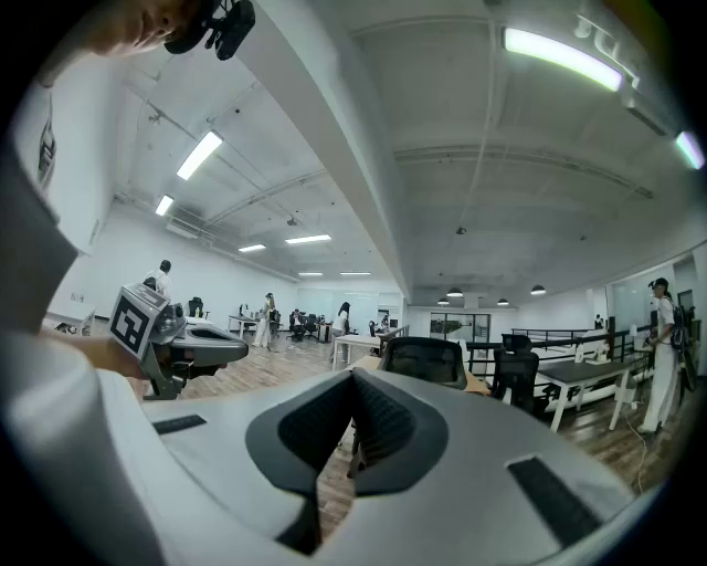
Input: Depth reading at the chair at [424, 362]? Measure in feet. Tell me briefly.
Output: Roughly 1.9 ft from the viewpoint.
